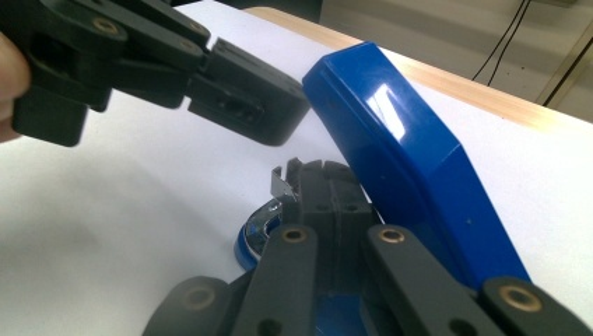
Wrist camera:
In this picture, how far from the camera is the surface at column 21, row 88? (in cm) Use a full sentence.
From the viewpoint of this photo, the surface at column 21, row 88 is 6.9 cm away.

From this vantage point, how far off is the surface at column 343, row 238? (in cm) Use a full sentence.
The distance between the lens and the surface at column 343, row 238 is 6.7 cm.

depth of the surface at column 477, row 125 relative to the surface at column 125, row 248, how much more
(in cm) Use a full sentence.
Taking the surface at column 125, row 248 as the reference, the surface at column 477, row 125 is farther away by 9.1 cm.

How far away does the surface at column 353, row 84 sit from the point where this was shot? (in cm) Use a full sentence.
Looking through the camera, the surface at column 353, row 84 is about 7.3 cm away.

